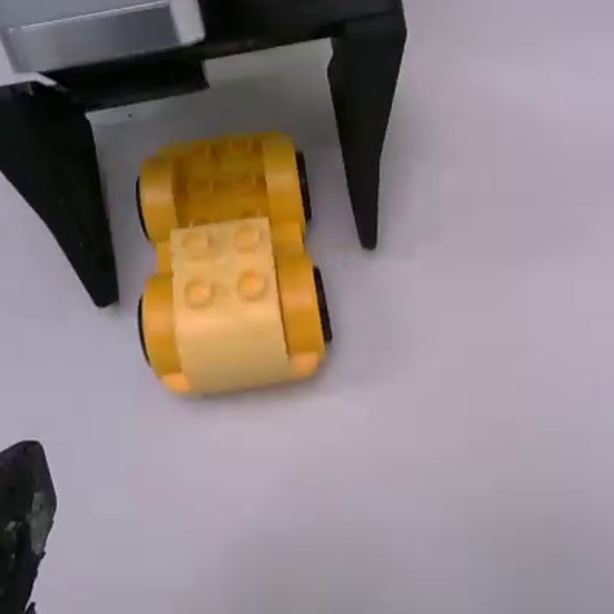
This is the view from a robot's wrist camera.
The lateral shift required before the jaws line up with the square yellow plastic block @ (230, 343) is 3.5 cm left.
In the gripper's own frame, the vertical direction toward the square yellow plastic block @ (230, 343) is down.
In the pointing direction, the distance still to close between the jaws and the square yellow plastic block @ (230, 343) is 8.1 cm.
